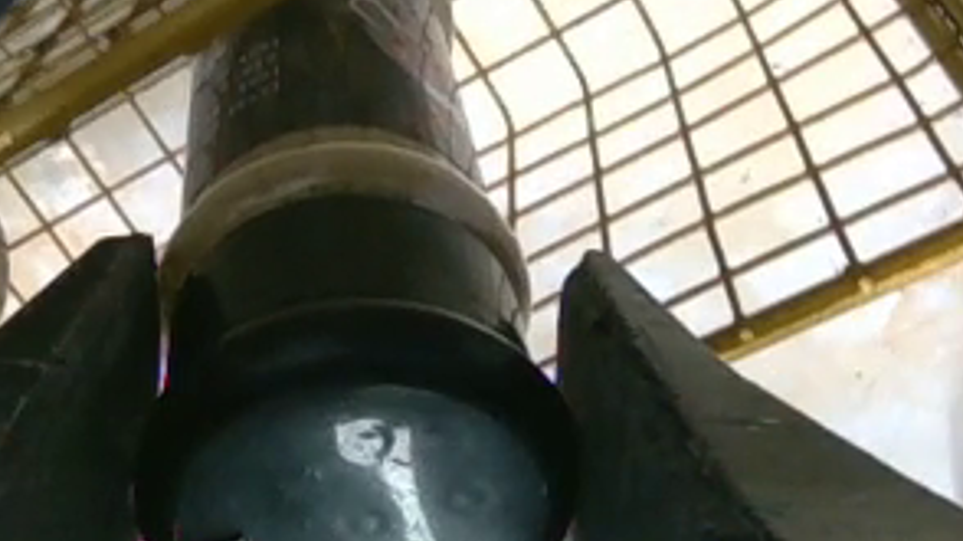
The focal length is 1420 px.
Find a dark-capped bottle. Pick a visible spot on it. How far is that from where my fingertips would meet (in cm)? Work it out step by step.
Where the fingertips would meet: pixel (351, 290), depth ≈ 14.9 cm
Dark-capped bottle: pixel (355, 473), depth ≈ 12.1 cm
Ahead = object depth - fingertip depth = 12.1 - 14.9 = -2.8 cm
Right of the fingertips ≈ 0.0 cm
Down from the fingertips ≈ 1.2 cm
Total distance = √(ahead² + right² + down²) = √((-2.8)² + 0.0² + 1.2²) = 3.0 cm
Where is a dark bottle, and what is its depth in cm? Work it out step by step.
Position in the image: (348, 178)
Edge pixels: (159, 364), (523, 257)
Span in pixels = √((523 - 159)² + (364 - 257)²) = 379 px
True span ≈ 3.6 cm
Distance = focal length × true span / span in pixels = 1420 × 3.6 / 379 = 13.5 cm
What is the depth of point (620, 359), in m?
0.114
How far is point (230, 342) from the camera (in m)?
0.122
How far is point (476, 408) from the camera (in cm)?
11.7
